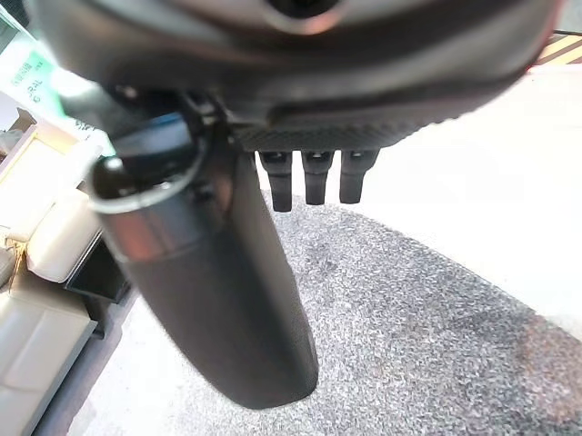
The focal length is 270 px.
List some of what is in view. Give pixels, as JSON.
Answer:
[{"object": "grey carpet", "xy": [436, 345]}]

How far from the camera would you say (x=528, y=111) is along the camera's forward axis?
39.7 cm

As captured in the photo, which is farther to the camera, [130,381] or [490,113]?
[130,381]

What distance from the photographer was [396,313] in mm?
364

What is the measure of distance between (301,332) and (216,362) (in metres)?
0.03

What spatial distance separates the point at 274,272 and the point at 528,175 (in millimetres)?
426

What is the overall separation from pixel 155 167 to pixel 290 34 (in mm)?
36

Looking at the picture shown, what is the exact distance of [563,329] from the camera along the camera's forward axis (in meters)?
0.26

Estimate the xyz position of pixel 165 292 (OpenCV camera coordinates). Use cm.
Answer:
(-3.1, 1.7, 6.7)

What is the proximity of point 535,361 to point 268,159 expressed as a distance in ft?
1.08

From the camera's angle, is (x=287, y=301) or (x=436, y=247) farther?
(x=436, y=247)

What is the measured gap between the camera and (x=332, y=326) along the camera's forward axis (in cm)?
41.5

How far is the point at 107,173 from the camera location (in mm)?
58

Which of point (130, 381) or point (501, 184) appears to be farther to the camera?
point (130, 381)

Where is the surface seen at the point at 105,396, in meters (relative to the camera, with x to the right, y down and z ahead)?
(-0.441, 0.412, 0.651)

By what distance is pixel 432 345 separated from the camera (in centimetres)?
32.1

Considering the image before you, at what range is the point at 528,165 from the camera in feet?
1.17

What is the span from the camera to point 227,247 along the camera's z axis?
6.4 cm
